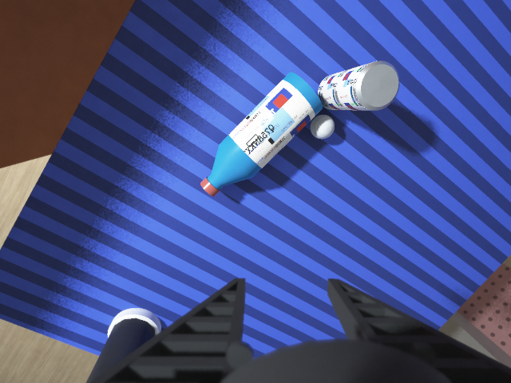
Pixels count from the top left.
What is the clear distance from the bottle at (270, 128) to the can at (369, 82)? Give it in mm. 14 mm
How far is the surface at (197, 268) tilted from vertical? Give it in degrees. 90 degrees
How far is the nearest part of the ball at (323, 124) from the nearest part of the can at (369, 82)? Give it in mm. 11 mm
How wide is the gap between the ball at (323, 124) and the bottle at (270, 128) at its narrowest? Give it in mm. 10 mm
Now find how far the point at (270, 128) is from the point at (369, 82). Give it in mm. 130 mm
